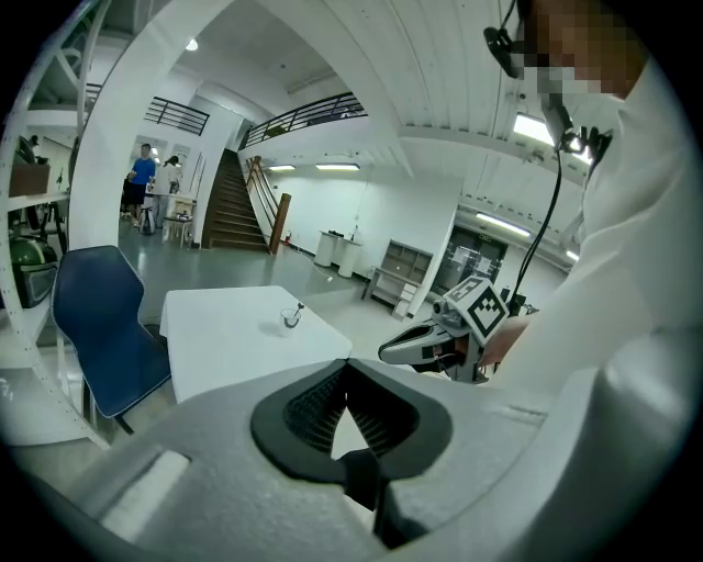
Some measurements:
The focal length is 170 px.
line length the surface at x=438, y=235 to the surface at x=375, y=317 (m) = 2.10
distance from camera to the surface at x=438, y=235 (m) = 3.06
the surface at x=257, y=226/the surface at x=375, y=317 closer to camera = surface at x=375, y=317
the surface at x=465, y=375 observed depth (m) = 0.20
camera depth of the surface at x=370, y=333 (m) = 2.29
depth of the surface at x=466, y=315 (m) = 0.18
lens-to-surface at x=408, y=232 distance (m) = 3.32
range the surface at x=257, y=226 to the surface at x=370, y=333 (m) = 3.53
